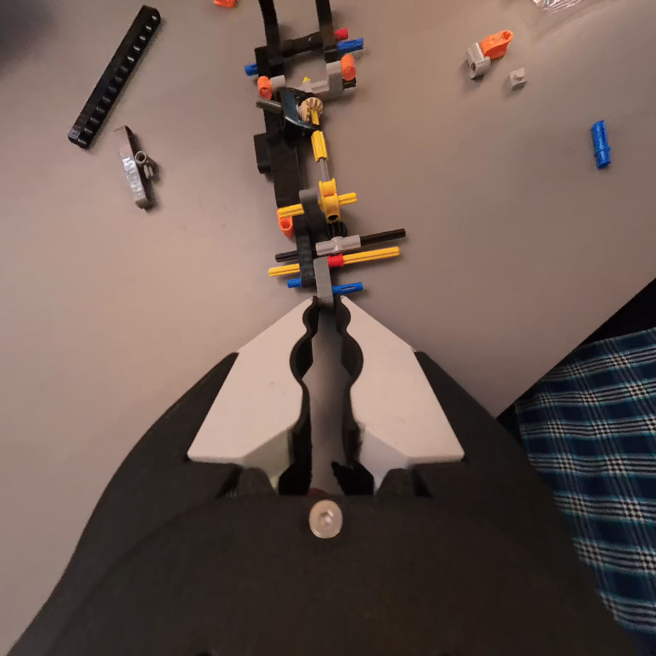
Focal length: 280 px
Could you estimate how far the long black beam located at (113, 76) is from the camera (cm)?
Around 17.6 cm.
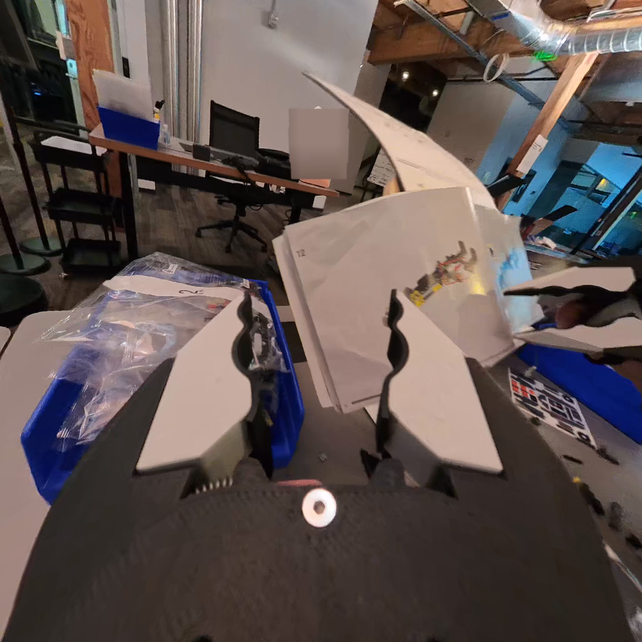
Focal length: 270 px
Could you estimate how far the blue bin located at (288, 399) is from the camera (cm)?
Around 30.8 cm.
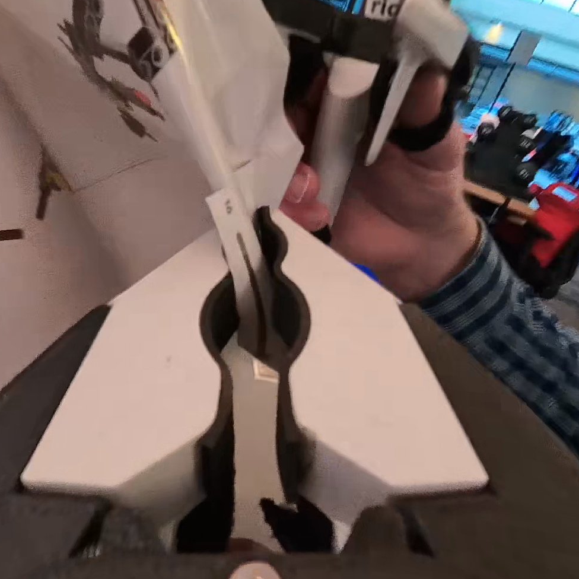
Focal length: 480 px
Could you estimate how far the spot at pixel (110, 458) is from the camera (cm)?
Around 6.6 cm.
